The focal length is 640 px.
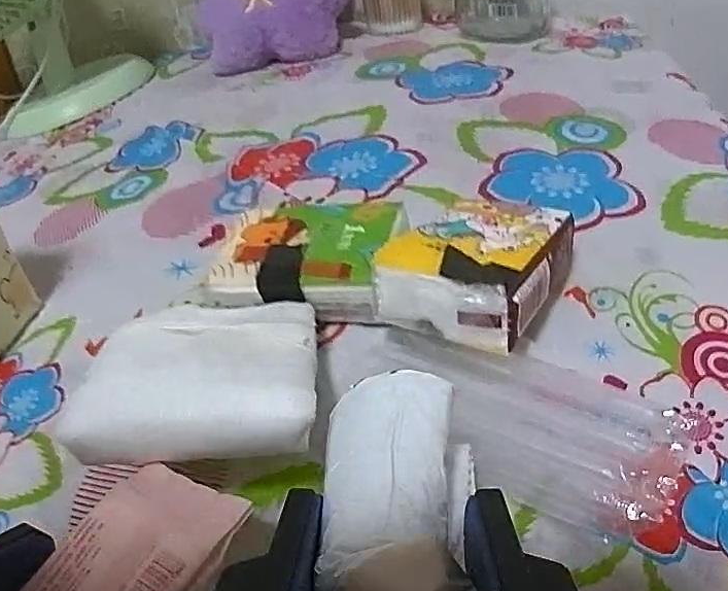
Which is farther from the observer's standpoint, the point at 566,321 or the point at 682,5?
the point at 682,5

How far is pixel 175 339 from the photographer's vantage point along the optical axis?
19.9 cm

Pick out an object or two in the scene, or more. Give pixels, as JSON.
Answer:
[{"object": "clear plastic wrapper", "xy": [563, 437]}]

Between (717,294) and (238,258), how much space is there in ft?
0.627

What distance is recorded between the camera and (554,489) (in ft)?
0.560

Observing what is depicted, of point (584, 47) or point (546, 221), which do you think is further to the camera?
point (584, 47)

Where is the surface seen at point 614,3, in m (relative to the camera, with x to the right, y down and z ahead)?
(0.266, -0.323, 0.601)

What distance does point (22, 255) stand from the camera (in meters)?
0.345

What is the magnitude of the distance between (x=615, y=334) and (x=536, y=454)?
0.202ft

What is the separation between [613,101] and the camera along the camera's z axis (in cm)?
38.2

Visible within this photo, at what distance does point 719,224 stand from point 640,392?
0.118 m

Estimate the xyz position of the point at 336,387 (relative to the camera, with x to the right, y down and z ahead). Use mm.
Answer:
(-10, 31, 215)

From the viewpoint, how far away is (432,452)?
4.90 inches

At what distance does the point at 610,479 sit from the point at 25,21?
0.587 metres

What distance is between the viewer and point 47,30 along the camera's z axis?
54.9 cm

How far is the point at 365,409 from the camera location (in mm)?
136

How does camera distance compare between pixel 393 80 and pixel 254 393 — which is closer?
pixel 254 393

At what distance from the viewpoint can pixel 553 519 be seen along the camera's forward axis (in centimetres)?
16.3
